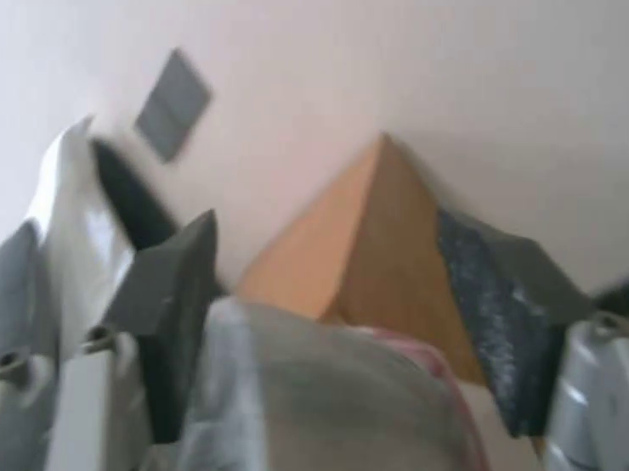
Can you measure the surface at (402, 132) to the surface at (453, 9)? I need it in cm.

15.8 centimetres

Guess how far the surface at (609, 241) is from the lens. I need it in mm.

669 millimetres

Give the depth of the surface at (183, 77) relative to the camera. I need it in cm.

74.7 centimetres

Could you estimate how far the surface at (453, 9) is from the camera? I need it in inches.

23.1 inches

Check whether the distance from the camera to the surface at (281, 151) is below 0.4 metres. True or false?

false

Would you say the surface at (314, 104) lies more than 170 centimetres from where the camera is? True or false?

false

